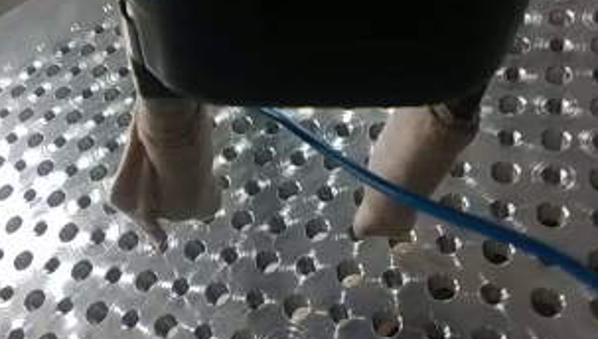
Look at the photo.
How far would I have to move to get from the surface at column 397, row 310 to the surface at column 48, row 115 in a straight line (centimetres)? 18.6 centimetres
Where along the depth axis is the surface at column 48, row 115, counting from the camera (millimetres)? 275 millimetres
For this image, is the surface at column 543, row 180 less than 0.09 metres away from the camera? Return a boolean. false
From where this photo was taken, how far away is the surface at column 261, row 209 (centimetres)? 21.4 centimetres
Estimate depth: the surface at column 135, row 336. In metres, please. 0.198 metres
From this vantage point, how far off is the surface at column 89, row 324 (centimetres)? 20.5 centimetres
